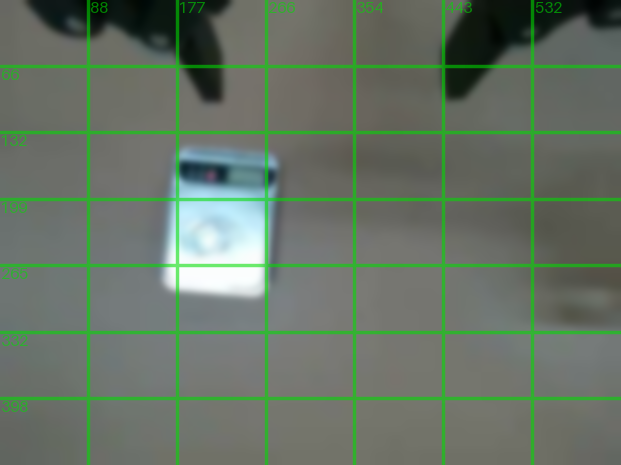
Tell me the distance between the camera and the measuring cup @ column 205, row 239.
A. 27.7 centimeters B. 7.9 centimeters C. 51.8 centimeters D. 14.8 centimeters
C. 51.8 centimeters
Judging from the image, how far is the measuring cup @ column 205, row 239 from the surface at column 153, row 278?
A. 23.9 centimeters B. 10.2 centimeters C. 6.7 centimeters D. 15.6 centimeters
B. 10.2 centimeters
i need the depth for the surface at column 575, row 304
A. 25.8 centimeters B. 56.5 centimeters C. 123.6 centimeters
B. 56.5 centimeters
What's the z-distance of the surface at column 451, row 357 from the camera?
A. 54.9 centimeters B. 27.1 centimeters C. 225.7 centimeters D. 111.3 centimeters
A. 54.9 centimeters
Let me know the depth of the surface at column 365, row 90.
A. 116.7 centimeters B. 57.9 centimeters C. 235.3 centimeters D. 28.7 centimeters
B. 57.9 centimeters
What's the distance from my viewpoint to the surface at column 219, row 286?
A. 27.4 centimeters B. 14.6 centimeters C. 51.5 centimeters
C. 51.5 centimeters
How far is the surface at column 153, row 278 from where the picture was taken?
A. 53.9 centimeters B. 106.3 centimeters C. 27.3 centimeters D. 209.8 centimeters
A. 53.9 centimeters
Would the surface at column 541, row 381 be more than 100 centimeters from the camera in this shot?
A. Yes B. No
B. No
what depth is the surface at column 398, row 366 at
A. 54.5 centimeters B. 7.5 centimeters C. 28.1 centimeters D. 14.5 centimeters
A. 54.5 centimeters
